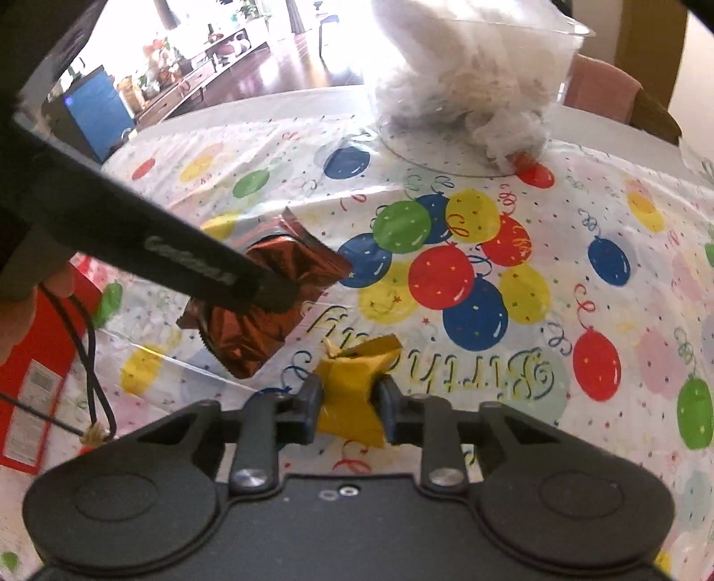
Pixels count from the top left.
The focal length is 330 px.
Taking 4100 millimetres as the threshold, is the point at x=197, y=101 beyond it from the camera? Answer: Nope.
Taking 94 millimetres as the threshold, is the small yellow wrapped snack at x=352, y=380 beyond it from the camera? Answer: Yep.
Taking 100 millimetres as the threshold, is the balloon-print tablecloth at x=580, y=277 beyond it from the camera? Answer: Yep.
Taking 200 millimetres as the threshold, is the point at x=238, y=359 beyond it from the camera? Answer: Nope.
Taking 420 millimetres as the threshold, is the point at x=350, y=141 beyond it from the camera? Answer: Nope.
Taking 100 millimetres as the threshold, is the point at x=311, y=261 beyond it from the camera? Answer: Yep.
